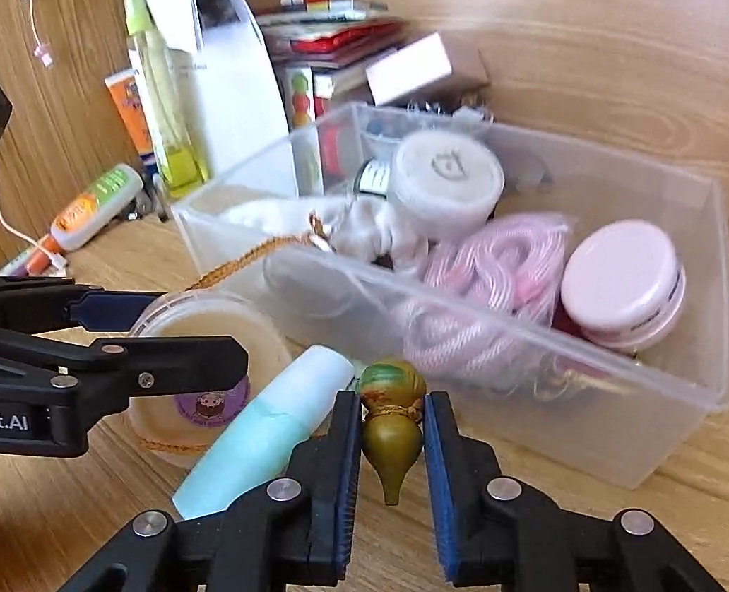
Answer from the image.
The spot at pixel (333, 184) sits 314 millimeters from the camera.
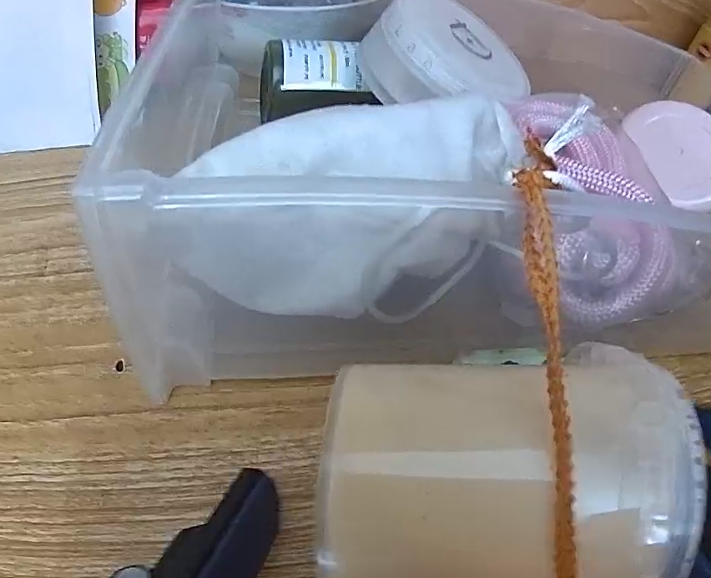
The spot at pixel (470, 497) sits 78 millimeters from the camera.
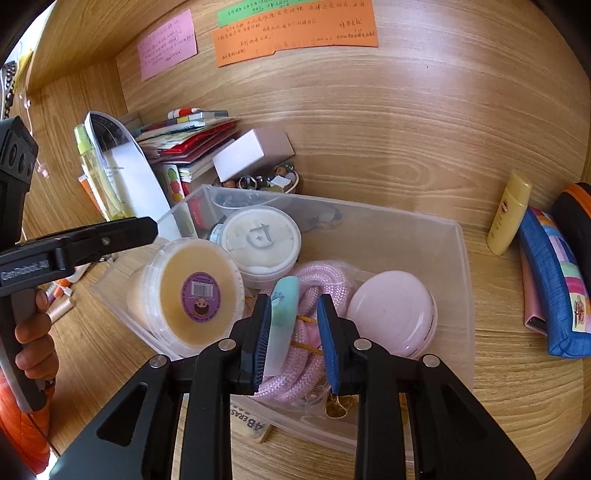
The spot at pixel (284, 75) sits 219 millimeters from the camera.
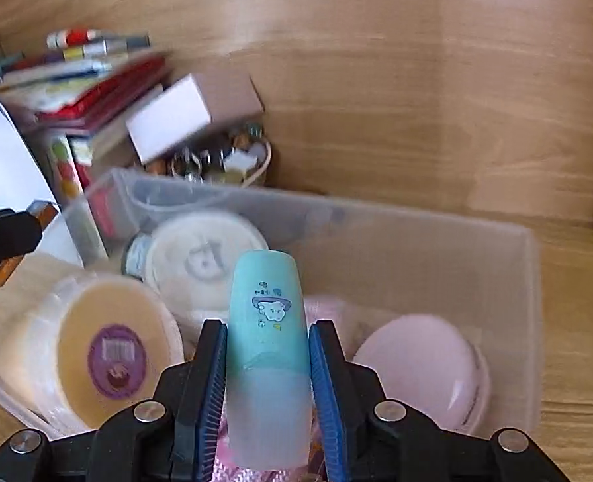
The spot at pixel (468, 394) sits 133 millimeters from the camera.
